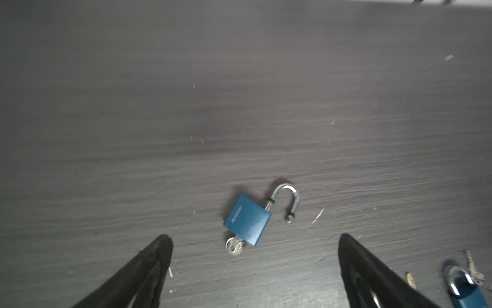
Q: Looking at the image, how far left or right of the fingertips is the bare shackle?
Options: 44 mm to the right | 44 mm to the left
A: 44 mm to the right
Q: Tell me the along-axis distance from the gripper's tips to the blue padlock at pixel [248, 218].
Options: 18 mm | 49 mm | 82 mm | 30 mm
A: 82 mm
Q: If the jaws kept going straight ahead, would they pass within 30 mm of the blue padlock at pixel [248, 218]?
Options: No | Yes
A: No
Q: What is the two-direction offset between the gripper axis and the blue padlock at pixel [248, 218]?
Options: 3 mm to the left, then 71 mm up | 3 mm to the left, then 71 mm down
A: 3 mm to the left, then 71 mm down
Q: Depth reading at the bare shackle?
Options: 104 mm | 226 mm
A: 226 mm
